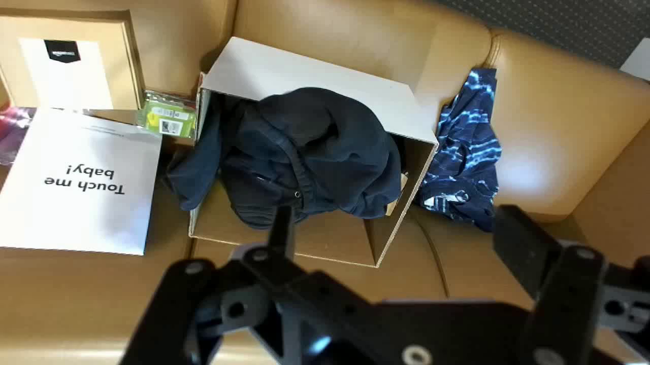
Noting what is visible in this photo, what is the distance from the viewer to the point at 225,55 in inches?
26.77

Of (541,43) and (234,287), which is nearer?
(234,287)

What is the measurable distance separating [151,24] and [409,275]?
0.756 m

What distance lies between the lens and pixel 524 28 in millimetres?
1339

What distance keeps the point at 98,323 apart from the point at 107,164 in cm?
30.3

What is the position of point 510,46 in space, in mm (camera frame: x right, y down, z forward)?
(441, -331, 897)

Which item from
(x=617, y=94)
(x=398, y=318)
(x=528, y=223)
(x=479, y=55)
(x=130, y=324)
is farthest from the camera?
(x=617, y=94)

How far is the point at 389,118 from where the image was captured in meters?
0.642

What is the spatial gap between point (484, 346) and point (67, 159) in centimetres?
82.0

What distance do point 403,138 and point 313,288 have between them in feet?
2.148

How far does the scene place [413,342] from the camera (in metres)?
0.073

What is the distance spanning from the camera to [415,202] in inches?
41.78

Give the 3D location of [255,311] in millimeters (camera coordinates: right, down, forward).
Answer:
(-22, 40, 116)

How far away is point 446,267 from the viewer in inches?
36.79

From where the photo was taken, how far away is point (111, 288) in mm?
631

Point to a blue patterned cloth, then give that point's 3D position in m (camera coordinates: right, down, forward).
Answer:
(464, 157), at (0.359, -0.067, 0.974)

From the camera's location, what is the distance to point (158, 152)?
80.1cm

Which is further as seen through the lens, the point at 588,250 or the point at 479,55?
the point at 479,55
